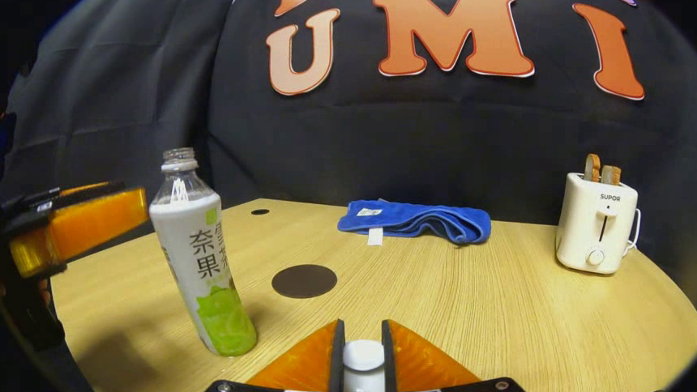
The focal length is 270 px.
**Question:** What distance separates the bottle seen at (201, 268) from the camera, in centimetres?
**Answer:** About 15.4 cm.

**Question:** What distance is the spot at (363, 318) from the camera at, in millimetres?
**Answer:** About 247 mm.

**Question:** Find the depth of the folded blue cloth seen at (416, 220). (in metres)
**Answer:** About 0.488 m.

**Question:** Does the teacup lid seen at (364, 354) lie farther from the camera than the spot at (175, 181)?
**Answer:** Nope.

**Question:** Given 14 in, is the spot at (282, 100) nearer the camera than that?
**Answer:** Nope.

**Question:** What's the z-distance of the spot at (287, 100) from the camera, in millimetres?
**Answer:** About 689 mm.

